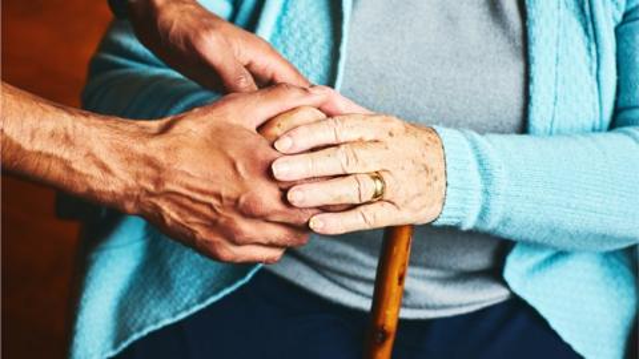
does the cardigan sleeve cuff located at (459, 181) sit further than 200 cm away from the lens
No
depth from camera for the spot at (257, 105)
Measure in cm.
~90.4 cm
Check whether the distance from the camera to the spot at (137, 0) exceeds 70 cm.
Yes
Determine the distance from the cardigan sleeve cuff located at (459, 181) to the spot at (526, 65). Measure in cm.
~17.0 cm
Quick one: depth of the spot at (611, 204)? Measure in cm.
~92.9 cm
